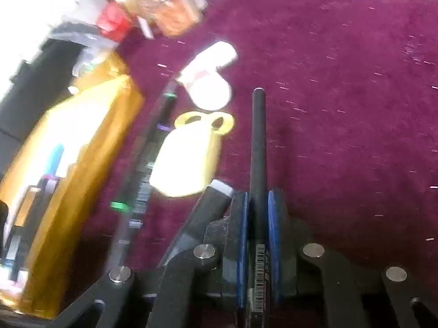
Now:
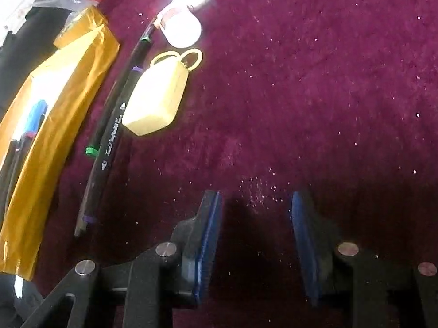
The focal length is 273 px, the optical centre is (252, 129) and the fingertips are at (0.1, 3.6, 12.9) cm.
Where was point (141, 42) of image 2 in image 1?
[166, 98]
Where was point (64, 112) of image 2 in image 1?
[88, 163]
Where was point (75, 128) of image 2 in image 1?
[99, 180]
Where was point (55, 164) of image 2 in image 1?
[79, 214]
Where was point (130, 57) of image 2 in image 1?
[154, 112]
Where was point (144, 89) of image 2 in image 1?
[172, 149]
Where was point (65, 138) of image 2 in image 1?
[90, 189]
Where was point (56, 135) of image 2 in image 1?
[80, 185]
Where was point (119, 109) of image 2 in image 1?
[146, 168]
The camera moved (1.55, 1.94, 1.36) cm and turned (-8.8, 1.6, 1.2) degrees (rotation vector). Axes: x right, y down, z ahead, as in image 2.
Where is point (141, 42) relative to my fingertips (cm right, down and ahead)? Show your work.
Same point in image 1: (166, 98)
Lens distortion: too large to triangulate
Depth by eye ~ 28.4 cm
Right of the camera ~ -12.8 cm
Down from the camera ~ -10.0 cm
Offset = (right, down, depth) - fingertips = (-12.8, -10.0, 28.4) - (0.1, 3.6, 12.9) = (-12.9, -13.6, 15.5) cm
Would closing now pinch that exact spot? no
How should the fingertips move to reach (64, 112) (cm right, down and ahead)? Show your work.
Same point in image 1: (88, 163)
Lens distortion: too large to triangulate
Depth by eye ~ 23.4 cm
Right of the camera ~ -19.5 cm
Down from the camera ~ -1.7 cm
Offset = (right, down, depth) - fingertips = (-19.5, -1.7, 23.4) - (0.1, 3.6, 12.9) = (-19.6, -5.3, 10.5) cm
Would closing now pinch that exact spot? no
